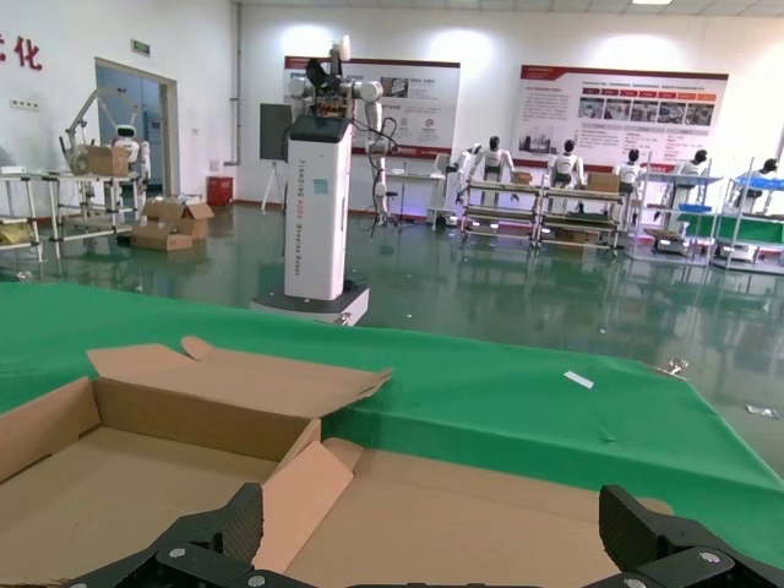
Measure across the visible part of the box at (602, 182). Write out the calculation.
True size ≈ 34.6 cm
Edge pixels: (589, 181), (619, 184)
Size in the image = √((619 − 589)² + (184 − 181)²) = 30 px
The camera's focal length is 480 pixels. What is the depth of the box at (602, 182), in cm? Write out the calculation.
Distance from the camera = focal length × true size / size in the image = 480 × 34.6 / 30 = 553.6 cm
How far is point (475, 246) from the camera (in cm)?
564.8
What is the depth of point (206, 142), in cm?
664.8
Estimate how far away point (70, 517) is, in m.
0.37
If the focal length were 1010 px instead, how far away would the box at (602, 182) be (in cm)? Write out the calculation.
Distance from the camera = focal length × true size / size in the image = 1010 × 34.6 / 30 = 1164.9 cm
